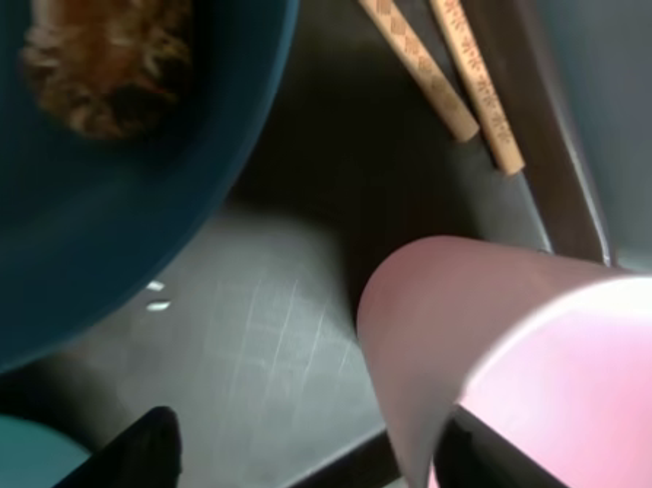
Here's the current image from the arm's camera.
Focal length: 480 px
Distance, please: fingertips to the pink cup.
4.1 centimeters.

